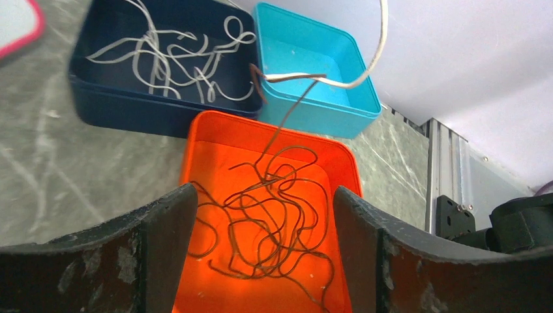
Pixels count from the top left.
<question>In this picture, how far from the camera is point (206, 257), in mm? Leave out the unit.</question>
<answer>258</answer>
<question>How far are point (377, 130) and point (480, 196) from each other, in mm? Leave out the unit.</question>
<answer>224</answer>
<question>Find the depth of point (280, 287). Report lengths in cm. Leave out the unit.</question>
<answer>27.1</answer>
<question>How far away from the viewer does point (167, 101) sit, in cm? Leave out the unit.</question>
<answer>26.3</answer>
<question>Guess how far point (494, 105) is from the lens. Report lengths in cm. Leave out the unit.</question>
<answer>50.3</answer>
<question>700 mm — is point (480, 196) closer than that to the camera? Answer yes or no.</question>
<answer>Yes</answer>
